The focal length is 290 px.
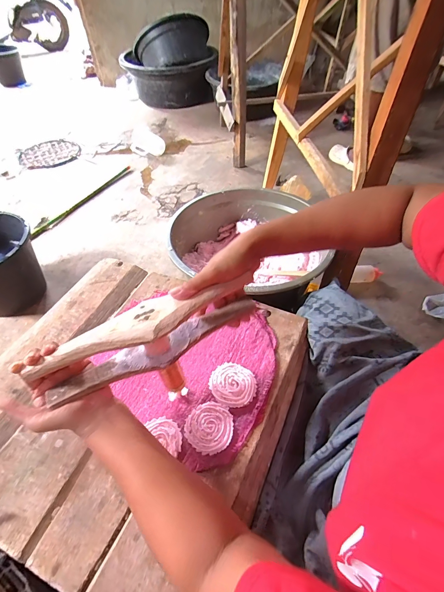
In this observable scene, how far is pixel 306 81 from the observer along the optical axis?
7.317 feet

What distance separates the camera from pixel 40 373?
330mm

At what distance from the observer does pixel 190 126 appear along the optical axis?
6.498 feet

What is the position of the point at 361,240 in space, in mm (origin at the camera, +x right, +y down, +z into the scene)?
(192, -76, 405)

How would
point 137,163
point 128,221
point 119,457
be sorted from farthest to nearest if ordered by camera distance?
1. point 137,163
2. point 128,221
3. point 119,457

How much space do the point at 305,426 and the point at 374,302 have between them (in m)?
0.664

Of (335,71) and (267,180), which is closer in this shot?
(267,180)

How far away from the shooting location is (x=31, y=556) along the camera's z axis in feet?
1.224

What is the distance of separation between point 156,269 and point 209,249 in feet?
1.111

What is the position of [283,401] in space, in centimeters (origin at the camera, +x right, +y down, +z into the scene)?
(10.5, 18.1, 50.7)

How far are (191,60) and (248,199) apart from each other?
1435 millimetres

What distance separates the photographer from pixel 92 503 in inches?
15.87

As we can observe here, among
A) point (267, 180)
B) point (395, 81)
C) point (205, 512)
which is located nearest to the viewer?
point (205, 512)

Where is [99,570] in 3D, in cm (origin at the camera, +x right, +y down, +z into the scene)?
(-14.9, 33.4, 35.9)

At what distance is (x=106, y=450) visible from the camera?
1.138 feet

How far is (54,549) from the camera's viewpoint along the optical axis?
0.376 m

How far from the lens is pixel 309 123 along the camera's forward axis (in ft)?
2.687

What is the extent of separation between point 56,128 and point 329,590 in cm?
243.9

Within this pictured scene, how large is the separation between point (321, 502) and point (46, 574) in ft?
1.249

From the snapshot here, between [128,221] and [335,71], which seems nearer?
[128,221]

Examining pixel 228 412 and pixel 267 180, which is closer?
pixel 228 412

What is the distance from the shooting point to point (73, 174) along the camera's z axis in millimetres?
1692

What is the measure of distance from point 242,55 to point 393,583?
163.4 centimetres
